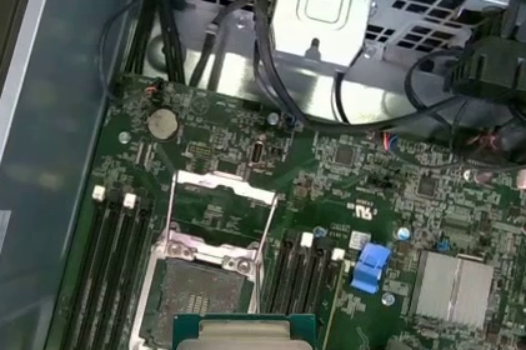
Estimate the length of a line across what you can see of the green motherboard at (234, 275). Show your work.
Physical size ≈ 29.9 cm
Endpoints: (73, 239), (519, 341)
Size in the image = √((519 − 73)² + (341 − 239)²) = 458 px
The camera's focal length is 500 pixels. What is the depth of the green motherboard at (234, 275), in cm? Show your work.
Depth = focal length × physical size ÷ size in the image = 500 × 29.9 ÷ 458 = 32.6 cm
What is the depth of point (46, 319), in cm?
32.2
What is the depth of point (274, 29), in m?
0.255
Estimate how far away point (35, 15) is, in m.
0.187
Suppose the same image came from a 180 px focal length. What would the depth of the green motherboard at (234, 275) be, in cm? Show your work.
Depth = focal length × physical size ÷ size in the image = 180 × 29.9 ÷ 458 = 11.8 cm
